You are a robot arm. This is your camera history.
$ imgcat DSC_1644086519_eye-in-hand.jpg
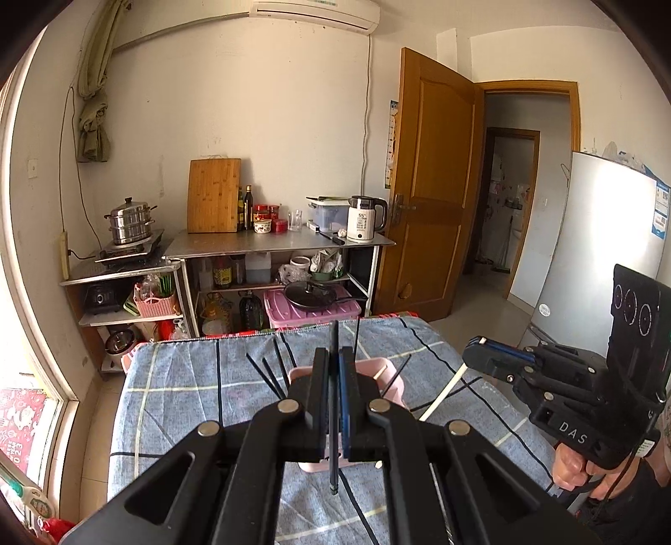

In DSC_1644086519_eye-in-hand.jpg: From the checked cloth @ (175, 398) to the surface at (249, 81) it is 5.3 ft.
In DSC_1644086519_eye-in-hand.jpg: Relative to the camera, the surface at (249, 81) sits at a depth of 3.6 ft.
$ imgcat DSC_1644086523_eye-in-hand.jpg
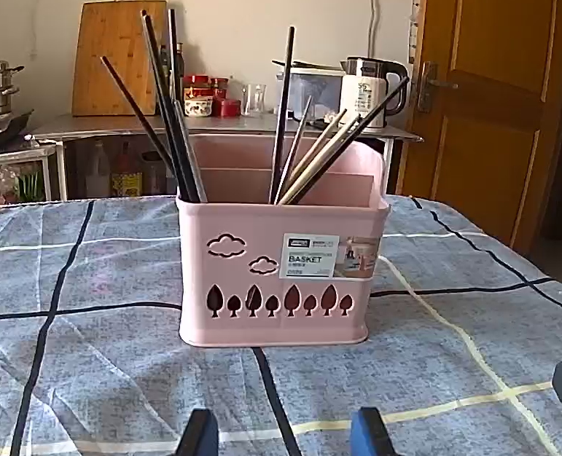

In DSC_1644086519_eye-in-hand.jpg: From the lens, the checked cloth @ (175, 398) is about 1.3 ft away.
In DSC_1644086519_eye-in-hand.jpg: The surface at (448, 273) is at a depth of 6.1 ft.
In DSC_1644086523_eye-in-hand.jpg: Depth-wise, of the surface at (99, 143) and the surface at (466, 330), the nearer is the surface at (466, 330).
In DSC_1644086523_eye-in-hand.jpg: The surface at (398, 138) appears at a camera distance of 4.5 ft.
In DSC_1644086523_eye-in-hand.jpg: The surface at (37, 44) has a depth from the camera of 4.6 ft.
